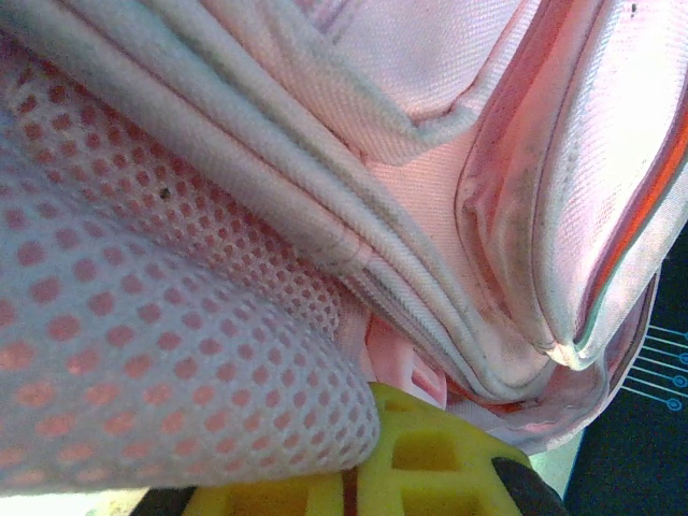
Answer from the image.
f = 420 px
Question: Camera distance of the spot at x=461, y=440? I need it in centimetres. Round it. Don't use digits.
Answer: seven centimetres

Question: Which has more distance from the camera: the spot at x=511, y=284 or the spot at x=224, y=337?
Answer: the spot at x=511, y=284

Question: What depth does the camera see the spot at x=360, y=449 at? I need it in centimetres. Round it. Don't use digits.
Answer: six centimetres

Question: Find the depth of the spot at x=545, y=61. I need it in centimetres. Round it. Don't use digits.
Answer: nine centimetres

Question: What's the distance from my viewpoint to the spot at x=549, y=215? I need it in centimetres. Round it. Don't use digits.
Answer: ten centimetres

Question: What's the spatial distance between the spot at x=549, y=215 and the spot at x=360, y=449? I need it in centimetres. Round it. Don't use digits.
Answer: seven centimetres

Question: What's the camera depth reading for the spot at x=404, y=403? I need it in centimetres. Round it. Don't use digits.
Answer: eight centimetres

